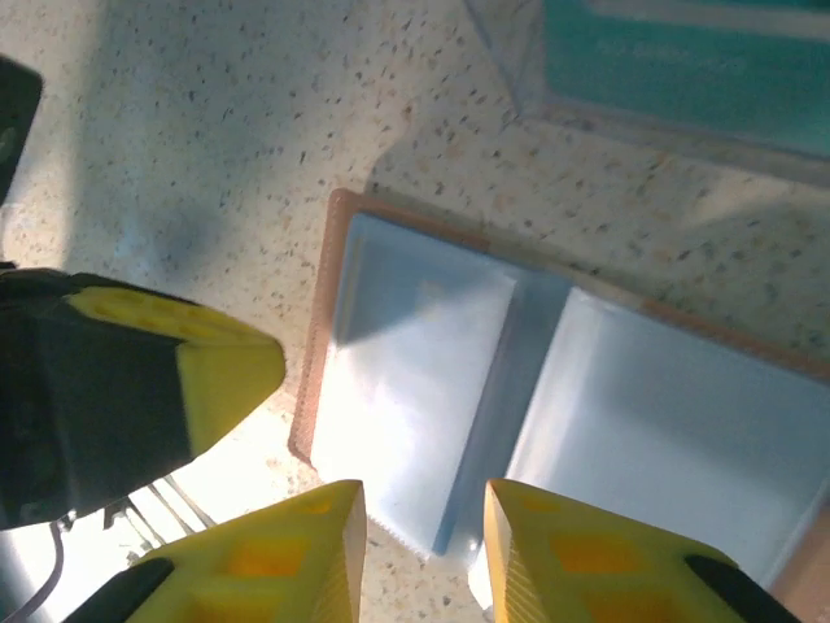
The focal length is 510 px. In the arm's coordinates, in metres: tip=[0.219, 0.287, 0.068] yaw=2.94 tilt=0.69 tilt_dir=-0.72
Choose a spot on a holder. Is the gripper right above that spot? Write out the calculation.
Holder: at (519, 390)
Spot straight below the gripper: (528, 430)
Gap right in the picture ≈ -0.002 m
Gap up in the picture ≈ 0.011 m
Picture right, in the arm's axes = (cos(yaw), sin(yaw)) = (cos(2.94), sin(2.94)) = (-0.980, 0.200)
Picture up, in the arm's axes = (-sin(yaw), cos(yaw)) = (-0.200, -0.980)
Move = gap right × picture right + gap up × picture up = -0.002 × (-0.980, 0.200) + 0.011 × (-0.200, -0.980) = (0.000, -0.011) m
New position = tip + move = (0.219, 0.287) + (0.000, -0.011) = (0.219, 0.276) m
Distance to move = √(0.000² + (-0.011)²) = 0.011 m
Lined up (within 0.02 m)? 0.011 < 0.02, so yes
